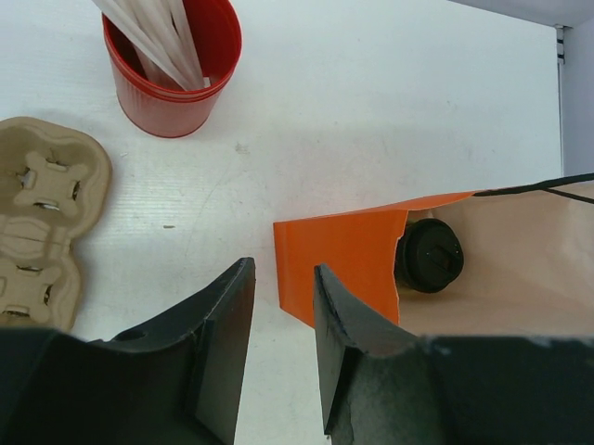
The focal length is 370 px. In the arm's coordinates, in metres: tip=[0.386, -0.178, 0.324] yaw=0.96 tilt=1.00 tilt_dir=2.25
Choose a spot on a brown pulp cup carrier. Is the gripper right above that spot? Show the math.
Brown pulp cup carrier: pixel (54, 167)
Going straight down, the gripper lands at: (191, 254)
Gap right in the image ≈ -0.140 m
Gap up in the image ≈ 0.086 m
Image right, in the arm's axes = (cos(yaw), sin(yaw)) = (cos(0.96), sin(0.96)) = (0.574, 0.819)
Image up, in the arm's axes = (-sin(yaw), cos(yaw)) = (-0.819, 0.574)
Move = gap right × image right + gap up × image up = -0.140 × (0.574, 0.819) + 0.086 × (-0.819, 0.574) = (-0.151, -0.065) m
New position = tip + move = (0.386, -0.178) + (-0.151, -0.065) = (0.235, -0.243) m
Distance to move = √((-0.151)² + (-0.065)²) = 0.164 m
Lined up (within 0.02 m)? 0.164 ≥ 0.02, so no
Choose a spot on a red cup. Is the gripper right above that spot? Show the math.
Red cup: pixel (168, 113)
Going straight down, the gripper lands at: (191, 254)
Gap right in the image ≈ -0.036 m
Gap up in the image ≈ 0.131 m
Image right, in the arm's axes = (cos(yaw), sin(yaw)) = (cos(0.96), sin(0.96)) = (0.574, 0.819)
Image up, in the arm's axes = (-sin(yaw), cos(yaw)) = (-0.819, 0.574)
Move = gap right × image right + gap up × image up = -0.036 × (0.574, 0.819) + 0.131 × (-0.819, 0.574) = (-0.128, 0.046) m
New position = tip + move = (0.386, -0.178) + (-0.128, 0.046) = (0.258, -0.132) m
Distance to move = √((-0.128)² + 0.046²) = 0.136 m
Lined up (within 0.02 m)? 0.136 ≥ 0.02, so no
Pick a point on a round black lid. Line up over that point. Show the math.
Round black lid: pixel (430, 257)
Going straight down, the gripper lands at: (191, 254)
Gap right in the image ≈ 0.253 m
Gap up in the image ≈ -0.001 m
Image right, in the arm's axes = (cos(yaw), sin(yaw)) = (cos(0.96), sin(0.96)) = (0.574, 0.819)
Image up, in the arm's axes = (-sin(yaw), cos(yaw)) = (-0.819, 0.574)
Move = gap right × image right + gap up × image up = 0.253 × (0.574, 0.819) + (-0.001) × (-0.819, 0.574) = (0.146, 0.207) m
New position = tip + move = (0.386, -0.178) + (0.146, 0.207) = (0.532, 0.029) m
Distance to move = √(0.146² + 0.207²) = 0.253 m
Lined up before the move (within 0.02 m)? 0.253 ≥ 0.02, so no
